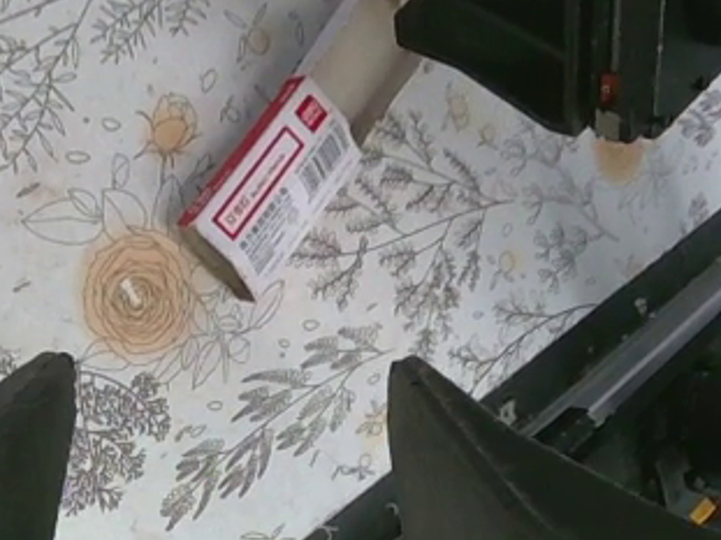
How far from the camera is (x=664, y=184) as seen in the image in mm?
471

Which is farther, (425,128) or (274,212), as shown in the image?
(425,128)

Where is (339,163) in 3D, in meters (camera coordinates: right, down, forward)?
(-0.008, -0.037, 0.310)

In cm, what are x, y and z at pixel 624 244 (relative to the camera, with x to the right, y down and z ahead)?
(12.5, -1.2, 45.0)

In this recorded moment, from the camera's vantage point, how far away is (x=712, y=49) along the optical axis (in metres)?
0.243

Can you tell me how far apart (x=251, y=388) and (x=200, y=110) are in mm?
96

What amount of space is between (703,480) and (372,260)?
0.732 feet

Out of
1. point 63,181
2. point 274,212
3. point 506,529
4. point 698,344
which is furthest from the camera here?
point 698,344

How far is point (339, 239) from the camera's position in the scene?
0.334m

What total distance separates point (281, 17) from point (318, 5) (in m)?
0.018

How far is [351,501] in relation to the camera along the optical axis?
1.112 ft

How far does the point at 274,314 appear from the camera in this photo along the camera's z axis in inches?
12.40

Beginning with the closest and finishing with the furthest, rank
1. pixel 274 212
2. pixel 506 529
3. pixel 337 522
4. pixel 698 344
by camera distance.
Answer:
pixel 506 529
pixel 274 212
pixel 337 522
pixel 698 344

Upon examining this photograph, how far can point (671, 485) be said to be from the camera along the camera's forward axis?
1.486 feet

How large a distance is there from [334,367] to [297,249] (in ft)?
0.152

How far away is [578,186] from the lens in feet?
1.398

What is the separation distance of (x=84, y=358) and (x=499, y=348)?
0.188m

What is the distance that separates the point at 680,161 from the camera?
1.576 feet

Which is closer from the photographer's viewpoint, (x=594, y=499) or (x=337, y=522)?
(x=594, y=499)

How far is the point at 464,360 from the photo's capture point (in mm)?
378

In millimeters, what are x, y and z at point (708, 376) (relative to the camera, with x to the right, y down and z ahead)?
(166, 51, 458)

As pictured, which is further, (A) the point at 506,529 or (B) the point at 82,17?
(B) the point at 82,17

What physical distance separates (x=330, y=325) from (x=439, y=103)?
0.340ft
